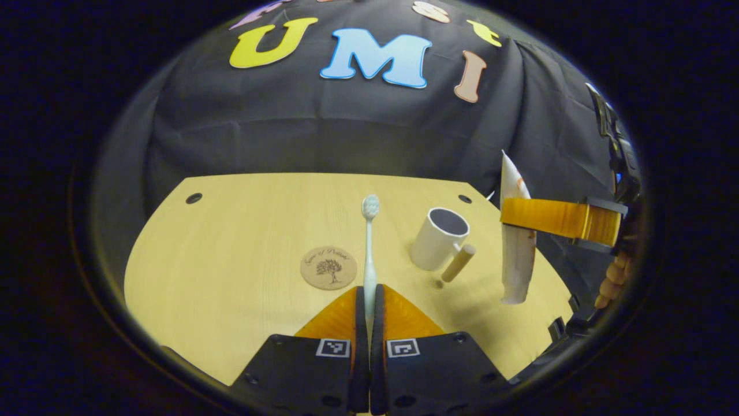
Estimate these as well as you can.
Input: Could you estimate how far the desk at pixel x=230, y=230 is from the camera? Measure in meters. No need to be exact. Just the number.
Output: 0.31
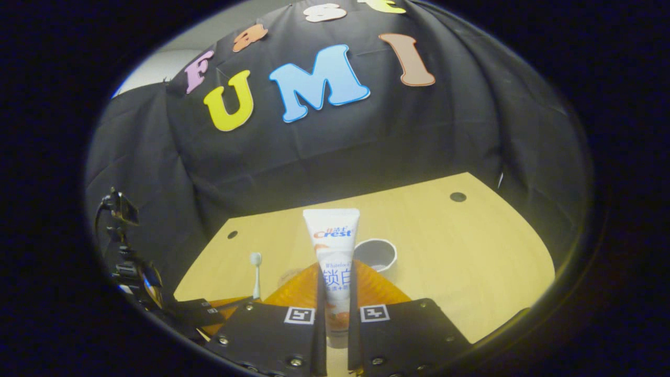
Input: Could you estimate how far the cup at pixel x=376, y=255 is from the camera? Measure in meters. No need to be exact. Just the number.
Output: 0.27
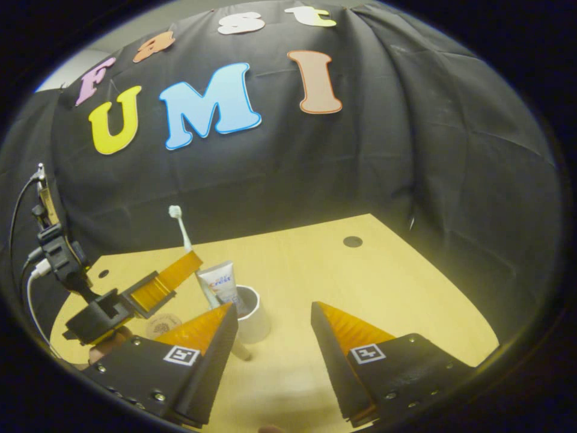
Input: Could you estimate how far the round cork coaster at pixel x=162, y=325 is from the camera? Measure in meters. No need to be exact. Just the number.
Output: 0.26
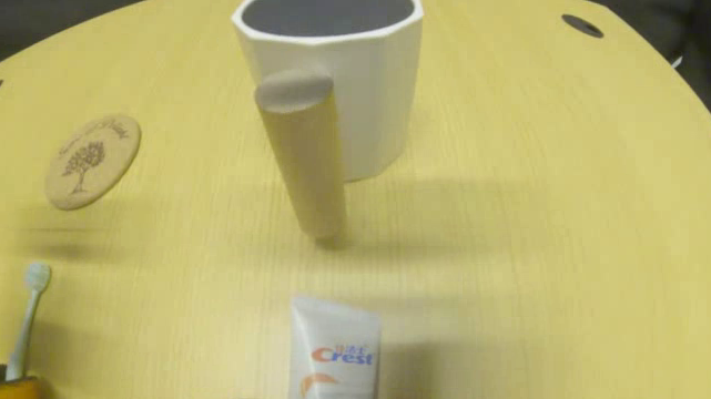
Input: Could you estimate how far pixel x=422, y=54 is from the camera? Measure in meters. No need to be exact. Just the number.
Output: 0.25
